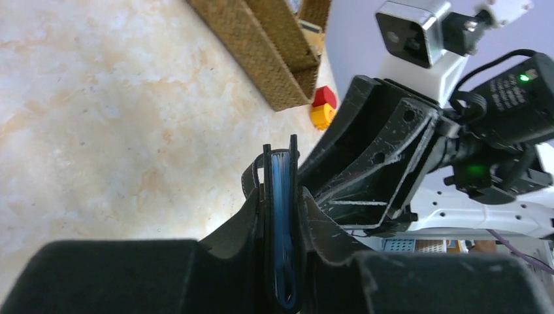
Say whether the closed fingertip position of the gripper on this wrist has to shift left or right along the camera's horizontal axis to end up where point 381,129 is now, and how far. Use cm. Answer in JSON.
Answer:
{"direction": "right", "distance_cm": 6.8}

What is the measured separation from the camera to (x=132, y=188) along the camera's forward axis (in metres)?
0.24

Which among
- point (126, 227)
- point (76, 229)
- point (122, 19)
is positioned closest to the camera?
point (76, 229)

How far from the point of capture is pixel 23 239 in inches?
6.92

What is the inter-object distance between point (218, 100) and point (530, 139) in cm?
29.9

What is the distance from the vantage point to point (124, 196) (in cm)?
23.3

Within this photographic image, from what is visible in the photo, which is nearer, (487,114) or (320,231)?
(320,231)

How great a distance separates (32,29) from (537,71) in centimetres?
35.0

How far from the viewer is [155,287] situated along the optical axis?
0.107ft

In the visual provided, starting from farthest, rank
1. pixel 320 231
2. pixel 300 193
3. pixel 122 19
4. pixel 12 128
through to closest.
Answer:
pixel 122 19 → pixel 12 128 → pixel 300 193 → pixel 320 231

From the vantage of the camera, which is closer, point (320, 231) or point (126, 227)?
point (320, 231)

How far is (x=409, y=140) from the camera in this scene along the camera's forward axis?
0.18 m

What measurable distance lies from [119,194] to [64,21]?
0.14m

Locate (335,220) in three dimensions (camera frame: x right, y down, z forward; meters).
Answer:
(0.041, 0.049, 0.217)

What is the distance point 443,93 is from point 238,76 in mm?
261

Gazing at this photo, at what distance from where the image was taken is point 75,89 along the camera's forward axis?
21.2cm

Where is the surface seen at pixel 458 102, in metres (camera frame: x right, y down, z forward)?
(0.146, -0.045, 0.232)

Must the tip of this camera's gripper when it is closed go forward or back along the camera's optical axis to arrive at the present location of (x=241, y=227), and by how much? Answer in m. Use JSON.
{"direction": "back", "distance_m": 0.058}

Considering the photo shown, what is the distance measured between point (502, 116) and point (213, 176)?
27.1 cm

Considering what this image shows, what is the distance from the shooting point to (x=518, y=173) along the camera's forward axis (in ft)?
0.83

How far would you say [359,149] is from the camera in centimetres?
20.9

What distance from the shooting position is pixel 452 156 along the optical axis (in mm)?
240

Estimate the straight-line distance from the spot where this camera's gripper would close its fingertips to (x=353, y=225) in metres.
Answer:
0.10

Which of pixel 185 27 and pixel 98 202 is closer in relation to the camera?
pixel 98 202

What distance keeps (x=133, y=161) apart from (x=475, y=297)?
0.854 ft

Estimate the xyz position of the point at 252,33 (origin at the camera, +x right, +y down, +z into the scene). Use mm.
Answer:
(-34, -146, 333)

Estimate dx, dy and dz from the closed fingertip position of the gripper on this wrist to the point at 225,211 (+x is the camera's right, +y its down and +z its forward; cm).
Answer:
(-6.5, 4.4, 17.8)
